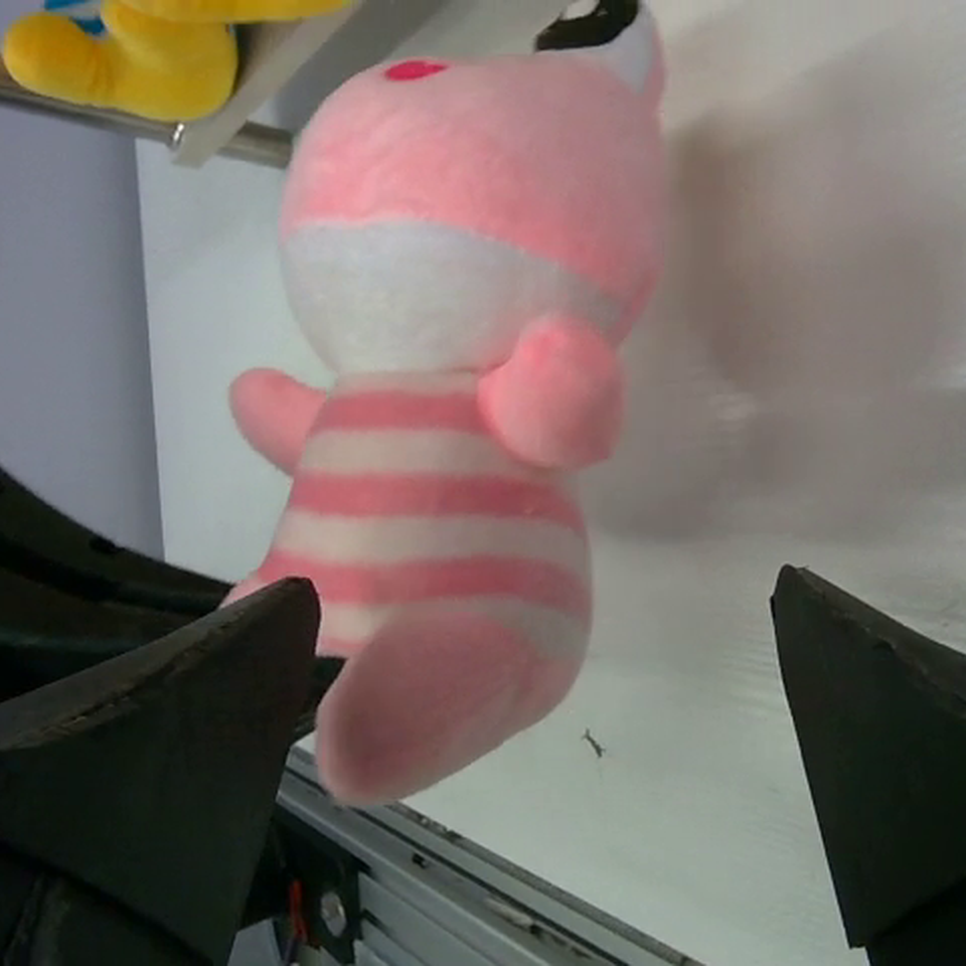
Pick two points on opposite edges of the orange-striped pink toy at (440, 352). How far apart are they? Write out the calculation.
Real size ~ 15.1 cm
Edges: (355, 801), (497, 58)
Size in the image = sqrt((497 - 355)**2 + (801 - 58)**2) = 756 px
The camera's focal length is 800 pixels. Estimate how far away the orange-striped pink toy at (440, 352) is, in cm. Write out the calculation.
Depth = focal length * real size / size in the image = 800 * 15.1 / 756 = 16.0 cm
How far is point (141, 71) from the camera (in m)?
0.36
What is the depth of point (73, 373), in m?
0.72
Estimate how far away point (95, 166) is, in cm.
73.0
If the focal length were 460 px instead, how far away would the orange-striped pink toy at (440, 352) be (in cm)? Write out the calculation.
Depth = focal length * real size / size in the image = 460 * 15.1 / 756 = 9.2 cm
